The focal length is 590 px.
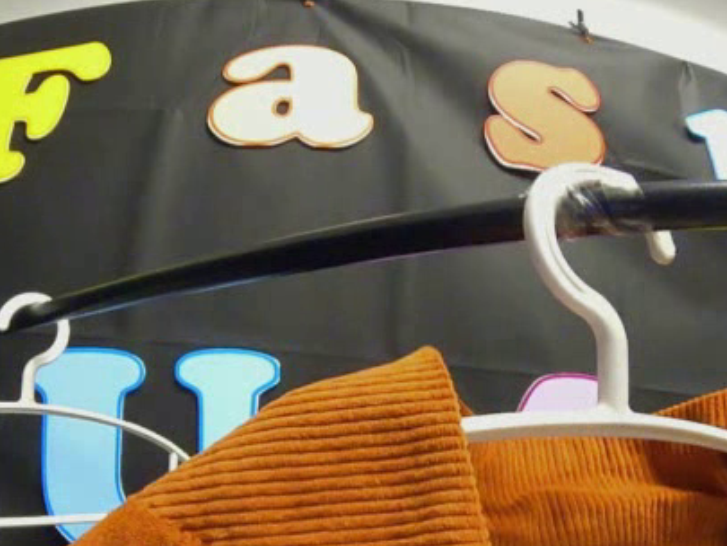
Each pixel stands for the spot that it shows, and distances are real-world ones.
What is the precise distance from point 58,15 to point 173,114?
42.5 cm

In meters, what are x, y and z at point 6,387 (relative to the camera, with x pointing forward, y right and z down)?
(0.638, -0.469, 0.144)

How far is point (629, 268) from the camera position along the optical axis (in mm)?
770

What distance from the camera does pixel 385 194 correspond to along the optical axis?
779mm

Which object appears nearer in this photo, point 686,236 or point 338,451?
point 338,451

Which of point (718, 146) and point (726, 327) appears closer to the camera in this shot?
point (726, 327)

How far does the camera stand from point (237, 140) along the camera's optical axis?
791mm

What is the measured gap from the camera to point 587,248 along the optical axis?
77.4 centimetres

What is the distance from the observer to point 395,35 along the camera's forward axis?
906 mm

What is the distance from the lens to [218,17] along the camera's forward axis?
894 mm

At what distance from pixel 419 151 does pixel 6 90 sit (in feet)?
2.238

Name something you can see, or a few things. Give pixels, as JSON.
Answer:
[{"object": "white hanger", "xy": [587, 304]}]

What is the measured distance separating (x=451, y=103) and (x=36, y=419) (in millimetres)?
777

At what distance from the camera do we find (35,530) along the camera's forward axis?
1.817 ft

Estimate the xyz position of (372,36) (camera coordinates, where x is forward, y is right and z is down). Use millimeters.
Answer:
(899, 26, -460)

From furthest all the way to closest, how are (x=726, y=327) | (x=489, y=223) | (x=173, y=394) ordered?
(x=726, y=327) > (x=173, y=394) > (x=489, y=223)

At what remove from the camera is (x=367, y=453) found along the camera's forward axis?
0.405ft

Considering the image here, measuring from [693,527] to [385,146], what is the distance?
71.1cm
